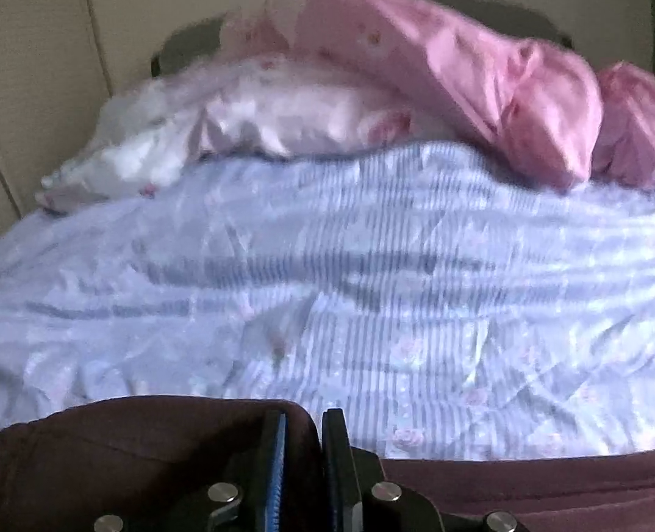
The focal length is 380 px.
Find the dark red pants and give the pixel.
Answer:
[582,497]

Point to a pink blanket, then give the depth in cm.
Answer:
(491, 88), 45.8 cm

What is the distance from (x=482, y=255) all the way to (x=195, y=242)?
11.54 inches

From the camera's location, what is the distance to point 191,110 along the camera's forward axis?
23.43 inches

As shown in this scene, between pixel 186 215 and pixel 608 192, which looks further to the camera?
pixel 608 192

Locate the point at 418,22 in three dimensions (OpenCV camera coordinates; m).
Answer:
(0.133, -0.352, 0.443)

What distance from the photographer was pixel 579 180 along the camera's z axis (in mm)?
426

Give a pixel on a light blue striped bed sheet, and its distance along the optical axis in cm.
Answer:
(369,290), 33.9 cm

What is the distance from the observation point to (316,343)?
30.1 cm

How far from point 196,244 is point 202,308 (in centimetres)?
7.5

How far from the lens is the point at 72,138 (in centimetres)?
146.3

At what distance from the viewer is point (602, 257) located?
1.084 ft

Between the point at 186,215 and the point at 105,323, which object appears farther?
the point at 186,215

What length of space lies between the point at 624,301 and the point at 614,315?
2.9 centimetres

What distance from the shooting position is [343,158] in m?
0.537

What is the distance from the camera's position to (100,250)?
42.6 centimetres

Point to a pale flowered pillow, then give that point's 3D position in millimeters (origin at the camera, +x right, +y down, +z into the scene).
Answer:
(247, 119), at (-118, -230, 538)

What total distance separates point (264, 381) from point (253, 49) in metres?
0.723

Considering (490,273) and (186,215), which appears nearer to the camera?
(490,273)

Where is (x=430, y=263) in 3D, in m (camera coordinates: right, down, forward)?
(0.094, -0.004, 0.335)

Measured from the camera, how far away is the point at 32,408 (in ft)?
0.842
